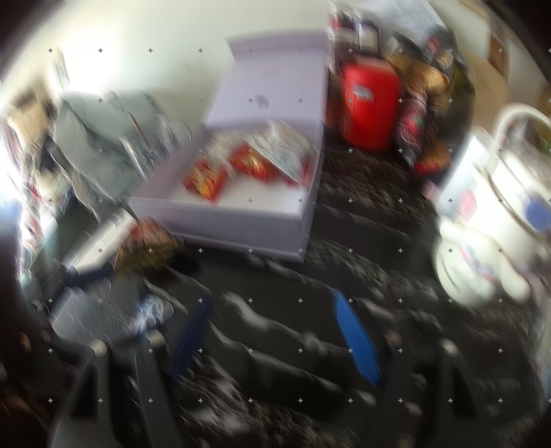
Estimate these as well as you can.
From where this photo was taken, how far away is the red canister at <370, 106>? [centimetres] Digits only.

27.0

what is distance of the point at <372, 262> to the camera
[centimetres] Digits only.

20.1

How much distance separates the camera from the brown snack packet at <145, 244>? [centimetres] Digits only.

19.7

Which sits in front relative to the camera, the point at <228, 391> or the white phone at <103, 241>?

point at <228, 391>

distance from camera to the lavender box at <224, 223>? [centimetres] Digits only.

20.2

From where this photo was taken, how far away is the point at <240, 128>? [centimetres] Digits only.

33.9

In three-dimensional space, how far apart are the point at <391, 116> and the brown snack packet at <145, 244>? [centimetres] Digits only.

41.3

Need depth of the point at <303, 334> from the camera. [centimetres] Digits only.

16.6

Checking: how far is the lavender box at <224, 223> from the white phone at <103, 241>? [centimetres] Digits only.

22.7

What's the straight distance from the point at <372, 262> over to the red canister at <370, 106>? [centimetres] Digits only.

25.6

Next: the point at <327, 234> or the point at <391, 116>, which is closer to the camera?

point at <327, 234>

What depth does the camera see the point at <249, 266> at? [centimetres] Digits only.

21.5

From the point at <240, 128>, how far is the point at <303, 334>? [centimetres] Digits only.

33.9

